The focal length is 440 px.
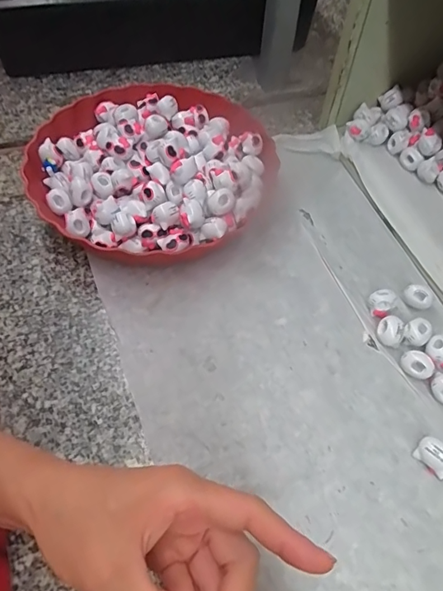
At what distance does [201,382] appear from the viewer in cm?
36.1

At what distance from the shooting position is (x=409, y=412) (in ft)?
1.16

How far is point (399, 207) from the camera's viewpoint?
1.527 ft

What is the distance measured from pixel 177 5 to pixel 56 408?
503 mm

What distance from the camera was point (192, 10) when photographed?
1.857 ft

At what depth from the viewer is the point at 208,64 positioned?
2.006 feet

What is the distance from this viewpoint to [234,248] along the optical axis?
433 millimetres

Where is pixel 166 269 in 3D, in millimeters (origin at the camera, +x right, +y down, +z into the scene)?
(-52, -25, 419)

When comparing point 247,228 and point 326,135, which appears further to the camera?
point 326,135

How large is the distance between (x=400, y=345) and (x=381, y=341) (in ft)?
0.05

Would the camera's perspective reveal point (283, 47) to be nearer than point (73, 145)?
No

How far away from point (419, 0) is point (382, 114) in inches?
4.38

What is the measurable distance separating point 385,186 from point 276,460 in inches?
12.50

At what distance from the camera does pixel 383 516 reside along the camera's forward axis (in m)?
0.31

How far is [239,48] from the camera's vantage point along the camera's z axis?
0.64m

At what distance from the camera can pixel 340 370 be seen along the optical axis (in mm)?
371

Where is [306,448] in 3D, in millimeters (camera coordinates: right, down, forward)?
(64, 116, 334)

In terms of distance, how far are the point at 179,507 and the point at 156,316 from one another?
209 millimetres

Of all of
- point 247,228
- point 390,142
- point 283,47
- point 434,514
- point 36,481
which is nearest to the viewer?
point 36,481

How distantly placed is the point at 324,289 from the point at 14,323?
282mm

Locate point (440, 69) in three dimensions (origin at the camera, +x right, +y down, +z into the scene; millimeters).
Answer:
(247, -255, 496)

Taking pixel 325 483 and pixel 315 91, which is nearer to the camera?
pixel 325 483

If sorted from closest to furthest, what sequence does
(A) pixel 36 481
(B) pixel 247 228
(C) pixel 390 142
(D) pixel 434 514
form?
(A) pixel 36 481
(D) pixel 434 514
(B) pixel 247 228
(C) pixel 390 142
